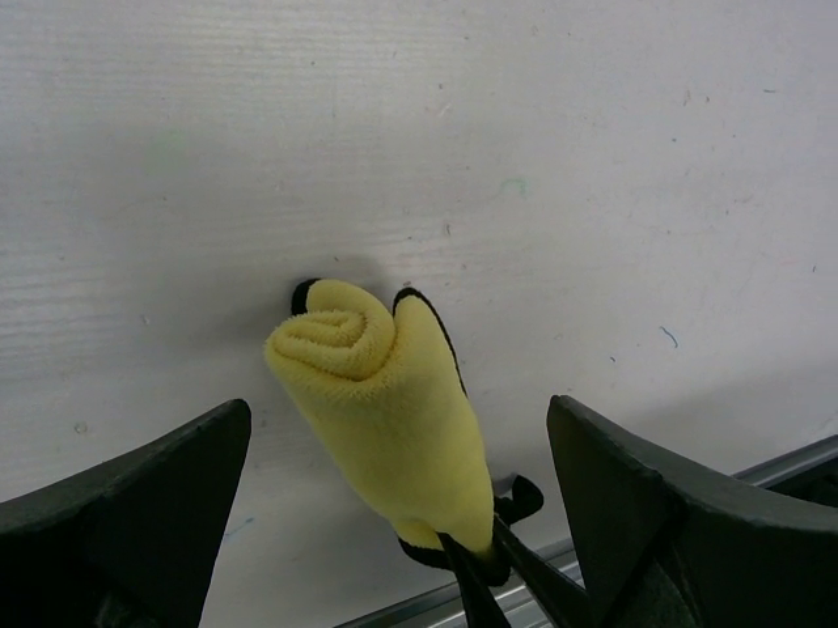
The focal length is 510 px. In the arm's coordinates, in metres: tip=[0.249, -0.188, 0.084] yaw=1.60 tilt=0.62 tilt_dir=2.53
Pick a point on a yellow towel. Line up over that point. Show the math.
Yellow towel: at (371, 373)
Going straight down, the gripper lands at: (384, 383)
Error right in the image: about -0.003 m
Error up in the image: about 0.002 m
Image right, in the arm's axes = (cos(yaw), sin(yaw)) = (cos(1.60), sin(1.60)) = (-0.029, 1.000)
Image up, in the arm's axes = (-sin(yaw), cos(yaw)) = (-1.000, -0.029)
Move = error right * image right + error up * image up = -0.003 * (-0.029, 1.000) + 0.002 * (-1.000, -0.029) = (-0.002, -0.003) m
New position = tip + move = (0.249, -0.188) + (-0.002, -0.003) = (0.247, -0.191) m
Distance to move = sqrt((-0.002)^2 + (-0.003)^2) = 0.004 m
Lined up before the move (within 0.02 m)? 0.004 < 0.02, so yes
